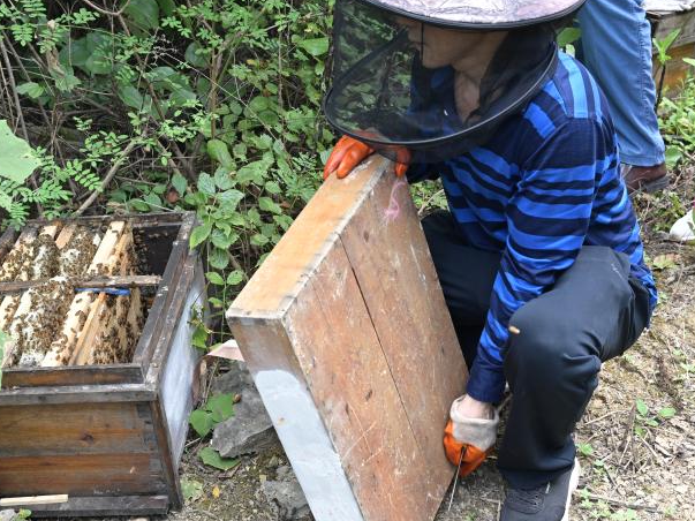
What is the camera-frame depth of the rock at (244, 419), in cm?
267.2
